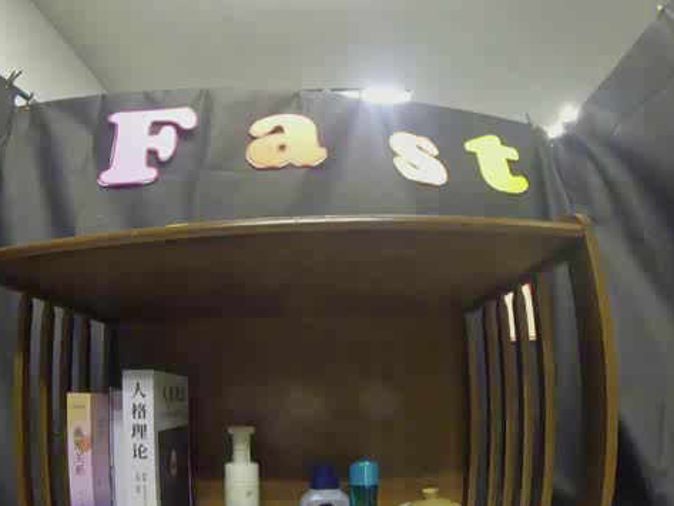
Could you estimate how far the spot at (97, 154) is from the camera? about 134.2 cm
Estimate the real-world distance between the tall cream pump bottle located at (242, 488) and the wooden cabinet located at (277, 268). about 30.3 cm
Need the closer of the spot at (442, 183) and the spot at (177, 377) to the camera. the spot at (177, 377)
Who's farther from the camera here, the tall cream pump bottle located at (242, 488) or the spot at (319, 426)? the spot at (319, 426)
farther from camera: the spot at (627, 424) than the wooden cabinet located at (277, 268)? yes
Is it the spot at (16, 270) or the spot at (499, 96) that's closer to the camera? the spot at (16, 270)
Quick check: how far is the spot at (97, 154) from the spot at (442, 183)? about 105.9 cm
